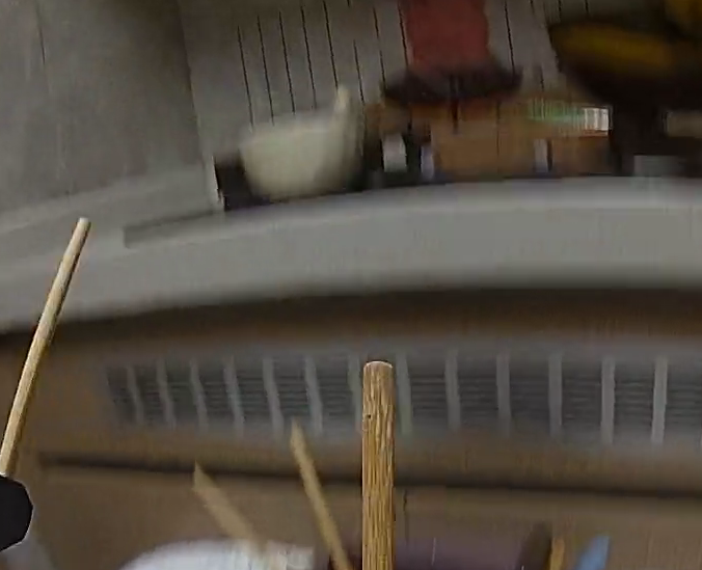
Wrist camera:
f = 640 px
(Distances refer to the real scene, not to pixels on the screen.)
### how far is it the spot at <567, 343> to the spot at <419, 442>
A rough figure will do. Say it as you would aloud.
One hundred forty millimetres.

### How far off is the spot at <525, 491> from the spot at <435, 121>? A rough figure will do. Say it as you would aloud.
Six hundred seventy-four millimetres.

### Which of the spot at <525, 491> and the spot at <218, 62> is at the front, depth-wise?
The spot at <525, 491>.

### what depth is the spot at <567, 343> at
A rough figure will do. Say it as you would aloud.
Four hundred twenty-two millimetres.

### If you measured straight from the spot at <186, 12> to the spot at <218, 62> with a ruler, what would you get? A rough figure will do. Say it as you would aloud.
One hundred twenty-seven millimetres.

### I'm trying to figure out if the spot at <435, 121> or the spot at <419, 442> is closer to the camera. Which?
The spot at <419, 442>.

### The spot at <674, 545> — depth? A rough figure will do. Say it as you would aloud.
Four hundred nineteen millimetres.

